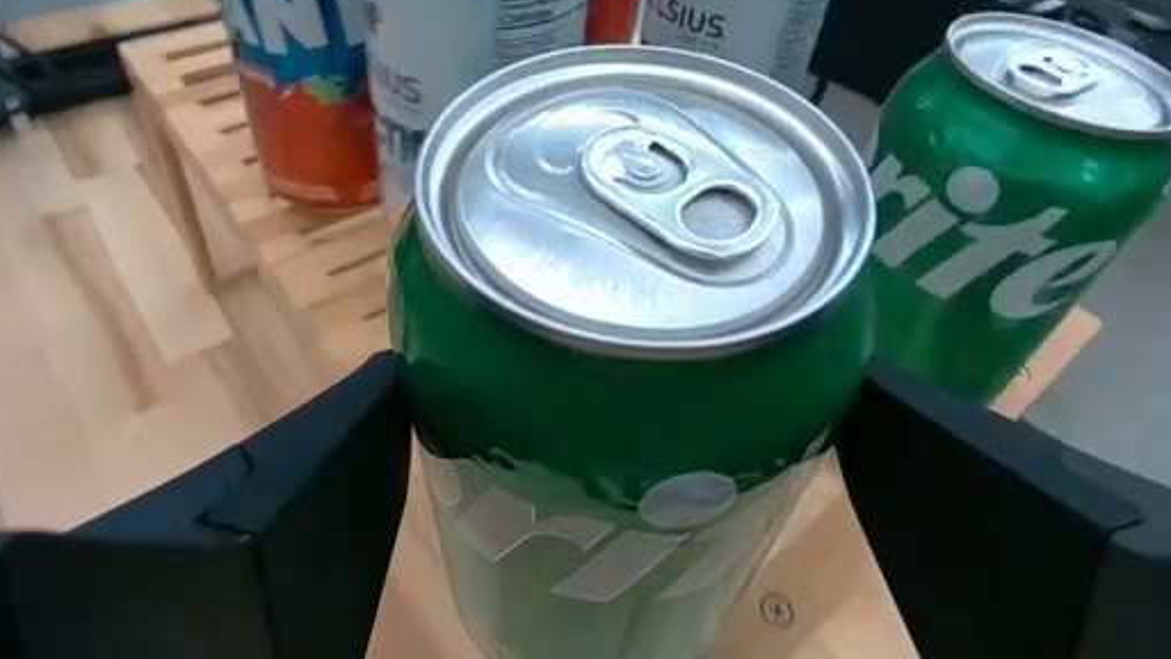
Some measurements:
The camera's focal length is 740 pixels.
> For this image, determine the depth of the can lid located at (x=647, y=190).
Its depth is about 86 mm.
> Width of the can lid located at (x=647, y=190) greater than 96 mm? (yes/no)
No.
